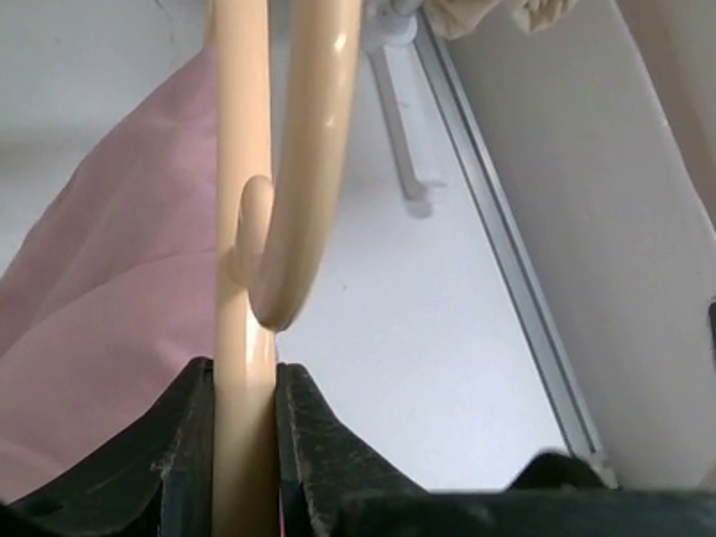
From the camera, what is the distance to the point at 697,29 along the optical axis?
64.1 centimetres

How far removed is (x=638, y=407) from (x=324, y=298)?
0.34 m

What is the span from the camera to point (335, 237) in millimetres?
604

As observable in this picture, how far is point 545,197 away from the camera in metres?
0.74

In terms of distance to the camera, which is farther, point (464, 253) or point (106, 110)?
point (464, 253)

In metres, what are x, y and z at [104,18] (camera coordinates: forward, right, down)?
(0.547, -0.202, -0.200)

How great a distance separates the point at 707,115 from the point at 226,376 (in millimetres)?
636

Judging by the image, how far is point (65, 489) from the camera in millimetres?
75

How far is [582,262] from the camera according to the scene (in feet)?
2.37

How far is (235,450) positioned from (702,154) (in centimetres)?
64.0

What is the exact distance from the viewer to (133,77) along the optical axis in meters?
0.55

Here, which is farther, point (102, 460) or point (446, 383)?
point (446, 383)

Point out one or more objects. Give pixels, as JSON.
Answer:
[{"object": "trousers", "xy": [86, 351]}]

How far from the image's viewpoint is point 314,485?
3.12 inches

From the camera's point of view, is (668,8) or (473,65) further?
(473,65)

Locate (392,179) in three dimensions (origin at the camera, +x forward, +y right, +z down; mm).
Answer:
(657, 30, -81)

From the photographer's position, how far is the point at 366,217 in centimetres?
62.7

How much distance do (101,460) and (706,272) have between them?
648 mm
